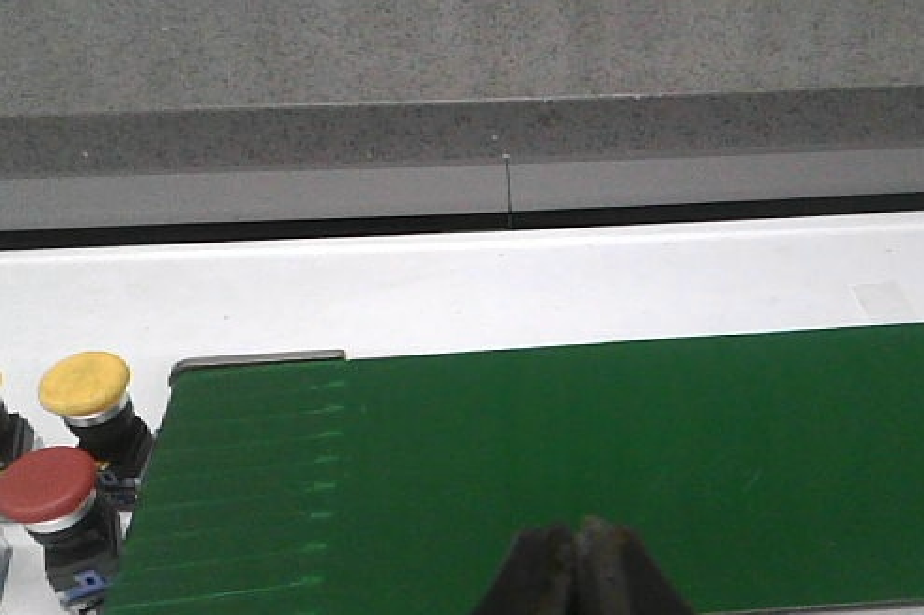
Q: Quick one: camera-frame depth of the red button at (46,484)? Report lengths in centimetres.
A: 37 cm.
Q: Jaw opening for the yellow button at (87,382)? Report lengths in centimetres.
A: 4 cm.
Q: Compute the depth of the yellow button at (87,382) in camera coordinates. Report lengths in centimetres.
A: 41 cm.
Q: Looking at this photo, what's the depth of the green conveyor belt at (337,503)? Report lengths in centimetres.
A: 37 cm.
